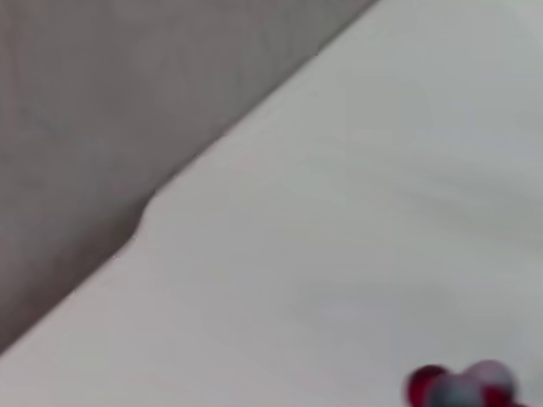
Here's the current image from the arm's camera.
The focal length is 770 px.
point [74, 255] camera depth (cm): 60.1
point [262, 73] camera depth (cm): 66.9
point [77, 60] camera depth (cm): 53.0
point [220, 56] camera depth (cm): 62.5
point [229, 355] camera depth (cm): 50.4
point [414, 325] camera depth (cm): 48.4
